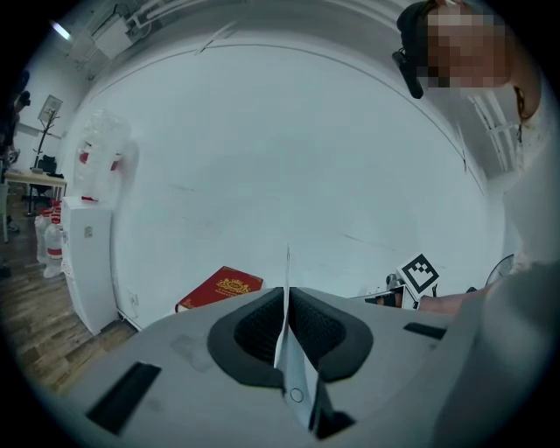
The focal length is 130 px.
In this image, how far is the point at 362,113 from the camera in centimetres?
49.4

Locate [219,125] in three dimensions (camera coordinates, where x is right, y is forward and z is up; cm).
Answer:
(-27.6, 47.1, 43.1)

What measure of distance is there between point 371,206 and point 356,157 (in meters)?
0.23

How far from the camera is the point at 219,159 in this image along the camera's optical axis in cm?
47.7

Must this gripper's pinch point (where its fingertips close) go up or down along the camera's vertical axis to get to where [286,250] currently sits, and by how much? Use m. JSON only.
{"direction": "down", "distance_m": 0.053}

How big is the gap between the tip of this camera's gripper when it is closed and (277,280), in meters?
0.43

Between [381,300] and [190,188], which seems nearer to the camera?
[381,300]

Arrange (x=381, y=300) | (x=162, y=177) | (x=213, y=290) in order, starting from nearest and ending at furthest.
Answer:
(x=381, y=300) → (x=213, y=290) → (x=162, y=177)

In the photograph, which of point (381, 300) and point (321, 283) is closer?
point (381, 300)

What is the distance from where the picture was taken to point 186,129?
464 mm

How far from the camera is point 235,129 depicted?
47.6 cm

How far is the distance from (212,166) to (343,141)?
57.0 cm

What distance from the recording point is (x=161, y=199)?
0.47 meters

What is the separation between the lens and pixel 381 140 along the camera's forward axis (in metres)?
0.50

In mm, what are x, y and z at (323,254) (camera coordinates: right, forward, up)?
(166, 504, -124)

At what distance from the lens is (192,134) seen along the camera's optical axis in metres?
0.47

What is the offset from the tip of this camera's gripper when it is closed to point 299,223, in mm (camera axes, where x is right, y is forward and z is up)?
(61, 387, 52)

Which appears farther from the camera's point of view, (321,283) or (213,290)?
(321,283)

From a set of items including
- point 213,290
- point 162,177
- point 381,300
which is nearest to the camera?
point 381,300

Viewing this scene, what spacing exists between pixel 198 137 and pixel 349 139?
677mm

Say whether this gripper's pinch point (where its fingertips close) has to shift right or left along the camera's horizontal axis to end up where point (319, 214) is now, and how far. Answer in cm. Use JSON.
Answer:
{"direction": "right", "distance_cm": 14.0}

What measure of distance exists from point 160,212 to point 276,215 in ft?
1.72

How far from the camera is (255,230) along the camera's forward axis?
1.612 feet

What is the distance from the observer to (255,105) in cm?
47.5

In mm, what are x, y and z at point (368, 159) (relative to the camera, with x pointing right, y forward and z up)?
(395, 501, 289)

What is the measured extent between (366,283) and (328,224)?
338 mm

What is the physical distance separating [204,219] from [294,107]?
2.062 feet
